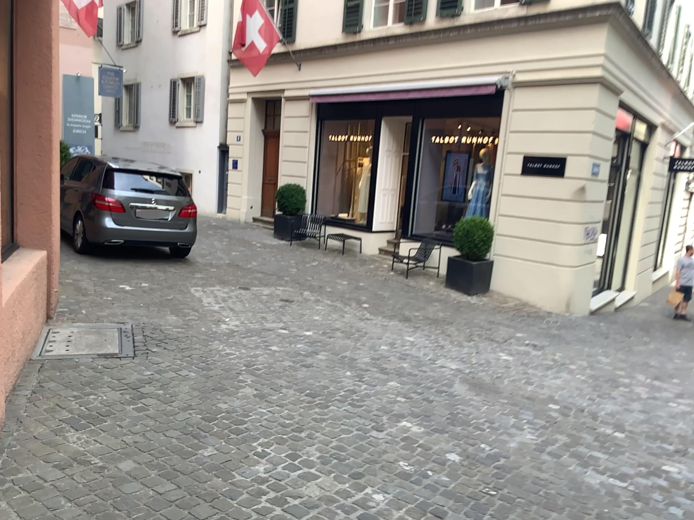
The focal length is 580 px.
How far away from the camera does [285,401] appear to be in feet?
12.6

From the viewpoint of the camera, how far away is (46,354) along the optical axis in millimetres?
4098

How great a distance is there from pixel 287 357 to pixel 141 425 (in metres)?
1.77

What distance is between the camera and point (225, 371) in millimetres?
4297

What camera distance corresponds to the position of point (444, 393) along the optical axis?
15.0 ft

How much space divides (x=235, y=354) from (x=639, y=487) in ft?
9.80

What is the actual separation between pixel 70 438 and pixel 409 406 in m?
2.20

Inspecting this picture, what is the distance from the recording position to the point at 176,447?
2.99 m

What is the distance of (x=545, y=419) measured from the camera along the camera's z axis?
429cm

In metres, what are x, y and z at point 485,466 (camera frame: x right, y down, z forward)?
(0.82, 1.17, 3.28)

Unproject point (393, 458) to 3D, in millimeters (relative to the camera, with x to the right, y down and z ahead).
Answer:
(286, 1095, 3201)

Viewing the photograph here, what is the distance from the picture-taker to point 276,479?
2.78 metres

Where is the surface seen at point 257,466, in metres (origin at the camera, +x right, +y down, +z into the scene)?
(-0.42, 1.03, 2.89)

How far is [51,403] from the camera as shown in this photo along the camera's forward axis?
10.8ft

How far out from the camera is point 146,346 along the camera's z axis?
4.62m
